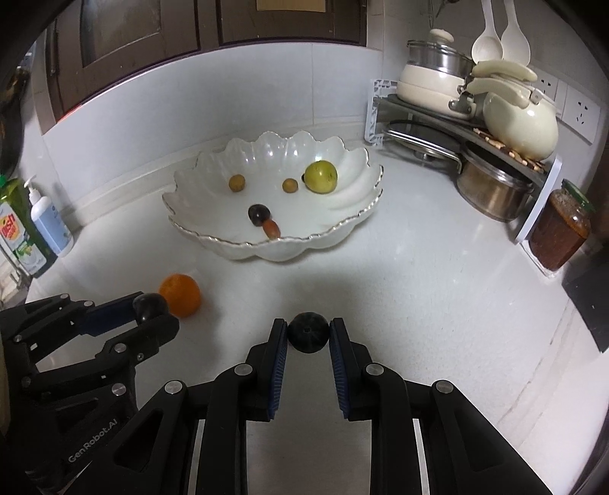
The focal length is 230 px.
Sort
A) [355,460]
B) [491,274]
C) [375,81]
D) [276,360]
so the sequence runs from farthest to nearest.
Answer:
[375,81], [491,274], [355,460], [276,360]

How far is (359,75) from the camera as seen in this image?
0.40 m

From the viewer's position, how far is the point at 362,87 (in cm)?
43.0

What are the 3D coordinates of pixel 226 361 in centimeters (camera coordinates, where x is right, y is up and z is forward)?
(-7.3, -8.9, 18.7)

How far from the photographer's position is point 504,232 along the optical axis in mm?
302

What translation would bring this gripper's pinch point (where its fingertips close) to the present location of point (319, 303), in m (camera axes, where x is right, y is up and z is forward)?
(0.010, -0.005, 0.099)

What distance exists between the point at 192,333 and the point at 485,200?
474 millimetres

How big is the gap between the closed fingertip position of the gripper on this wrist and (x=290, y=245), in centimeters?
8.5

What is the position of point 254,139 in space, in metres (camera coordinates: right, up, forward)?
(-0.112, 0.255, 0.433)

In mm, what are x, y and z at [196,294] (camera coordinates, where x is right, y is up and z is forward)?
(-111, -33, 213)

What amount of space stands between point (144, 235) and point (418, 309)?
39.1cm

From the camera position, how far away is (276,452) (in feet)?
0.45

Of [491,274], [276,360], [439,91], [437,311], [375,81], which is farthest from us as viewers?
[375,81]

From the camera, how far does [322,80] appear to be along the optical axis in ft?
1.28

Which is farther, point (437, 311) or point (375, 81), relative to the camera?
point (375, 81)

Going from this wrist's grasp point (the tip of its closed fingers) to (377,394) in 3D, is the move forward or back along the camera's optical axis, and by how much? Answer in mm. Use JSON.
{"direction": "back", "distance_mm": 63}

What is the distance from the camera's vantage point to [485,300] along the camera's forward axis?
219 mm

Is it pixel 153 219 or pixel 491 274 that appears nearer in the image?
pixel 491 274

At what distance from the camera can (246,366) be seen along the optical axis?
79 mm

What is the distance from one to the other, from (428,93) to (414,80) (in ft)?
0.13

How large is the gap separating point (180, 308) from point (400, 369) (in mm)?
213

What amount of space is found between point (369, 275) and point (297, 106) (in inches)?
15.52

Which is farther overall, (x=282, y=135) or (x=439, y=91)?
(x=282, y=135)

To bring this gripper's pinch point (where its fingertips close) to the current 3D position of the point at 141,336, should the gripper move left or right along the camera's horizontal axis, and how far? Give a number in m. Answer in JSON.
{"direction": "left", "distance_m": 0.091}

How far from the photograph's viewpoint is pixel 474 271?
249 mm

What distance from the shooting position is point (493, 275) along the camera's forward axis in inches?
9.56

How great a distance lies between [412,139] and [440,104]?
0.309ft
